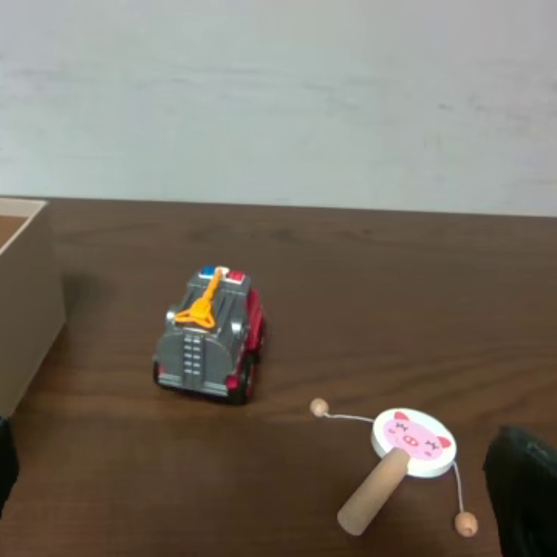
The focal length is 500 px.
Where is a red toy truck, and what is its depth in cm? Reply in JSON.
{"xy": [212, 336], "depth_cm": 29.2}
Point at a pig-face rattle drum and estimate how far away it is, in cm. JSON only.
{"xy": [398, 458], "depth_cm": 28.7}
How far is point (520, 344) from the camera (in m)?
0.407
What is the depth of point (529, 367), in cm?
38.2
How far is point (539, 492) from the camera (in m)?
0.078
